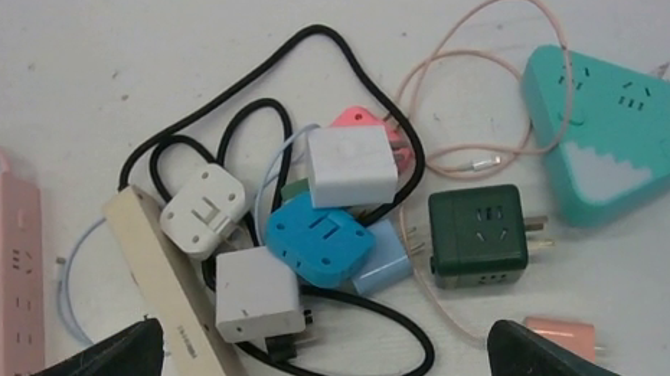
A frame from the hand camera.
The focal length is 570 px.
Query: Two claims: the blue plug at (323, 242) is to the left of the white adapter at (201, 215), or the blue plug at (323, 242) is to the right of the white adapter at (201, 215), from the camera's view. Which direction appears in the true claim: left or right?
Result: right
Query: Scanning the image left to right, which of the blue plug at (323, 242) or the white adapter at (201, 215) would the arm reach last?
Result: the blue plug
